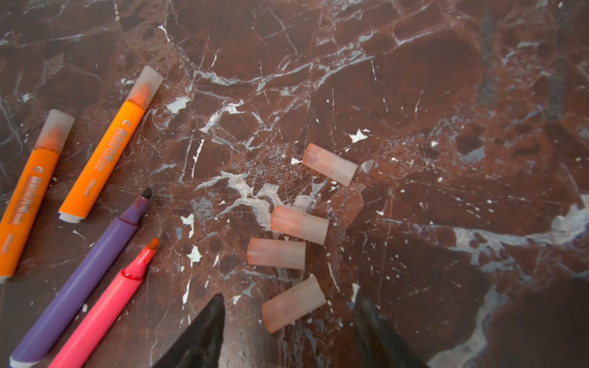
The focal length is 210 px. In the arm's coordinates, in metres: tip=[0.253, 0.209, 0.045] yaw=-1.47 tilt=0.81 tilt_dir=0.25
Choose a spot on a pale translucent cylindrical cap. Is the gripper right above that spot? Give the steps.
Pale translucent cylindrical cap: pixel (301, 299)
Where the gripper would land: (292, 294)
Error right in the image: about 0.005 m
Error up in the image: about -0.002 m
Image right, in the arm's axes = (cos(yaw), sin(yaw)) = (cos(-1.47), sin(-1.47)) = (0.101, -0.995)
Image up, in the arm's axes = (-sin(yaw), cos(yaw)) = (0.995, 0.101)
Move = error right * image right + error up * image up = 0.005 * (0.101, -0.995) + (-0.002) * (0.995, 0.101) = (-0.001, -0.005) m
Target = tip + move = (0.253, 0.209) + (-0.001, -0.005) = (0.252, 0.204) m
Length of the move = sqrt((-0.001)^2 + (-0.005)^2) = 0.005 m
Lined up (within 0.02 m)? 0.005 < 0.02, so yes
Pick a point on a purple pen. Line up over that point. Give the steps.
Purple pen: pixel (41, 336)
Where the gripper would land: (292, 294)
Error right in the image: about -0.158 m
Error up in the image: about -0.023 m
Image right, in the arm's axes = (cos(yaw), sin(yaw)) = (cos(-1.47), sin(-1.47)) = (0.101, -0.995)
Image up, in the arm's axes = (-sin(yaw), cos(yaw)) = (0.995, 0.101)
Move = error right * image right + error up * image up = -0.158 * (0.101, -0.995) + (-0.023) * (0.995, 0.101) = (-0.039, 0.155) m
Target = tip + move = (0.253, 0.209) + (-0.039, 0.155) = (0.214, 0.364) m
Length of the move = sqrt((-0.039)^2 + 0.155^2) = 0.160 m
Lined up before the move (within 0.02 m)? 0.160 >= 0.02, so no
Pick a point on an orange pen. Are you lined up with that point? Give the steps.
Orange pen: pixel (74, 210)
Where the gripper would land: (292, 294)
Error right in the image: about -0.161 m
Error up in the image: about 0.052 m
Image right, in the arm's axes = (cos(yaw), sin(yaw)) = (cos(-1.47), sin(-1.47)) = (0.101, -0.995)
Image up, in the arm's axes = (-sin(yaw), cos(yaw)) = (0.995, 0.101)
Move = error right * image right + error up * image up = -0.161 * (0.101, -0.995) + 0.052 * (0.995, 0.101) = (0.035, 0.165) m
Target = tip + move = (0.253, 0.209) + (0.035, 0.165) = (0.288, 0.374) m
Length of the move = sqrt(0.035^2 + 0.165^2) = 0.169 m
Lined up (within 0.02 m)? 0.169 >= 0.02, so no
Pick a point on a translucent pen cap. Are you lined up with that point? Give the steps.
Translucent pen cap: pixel (144, 90)
Where the gripper would land: (292, 294)
Error right in the image: about -0.126 m
Error up in the image: about 0.151 m
Image right, in the arm's axes = (cos(yaw), sin(yaw)) = (cos(-1.47), sin(-1.47)) = (0.101, -0.995)
Image up, in the arm's axes = (-sin(yaw), cos(yaw)) = (0.995, 0.101)
Move = error right * image right + error up * image up = -0.126 * (0.101, -0.995) + 0.151 * (0.995, 0.101) = (0.138, 0.141) m
Target = tip + move = (0.253, 0.209) + (0.138, 0.141) = (0.391, 0.350) m
Length of the move = sqrt(0.138^2 + 0.141^2) = 0.197 m
Lined up (within 0.02 m)? 0.197 >= 0.02, so no
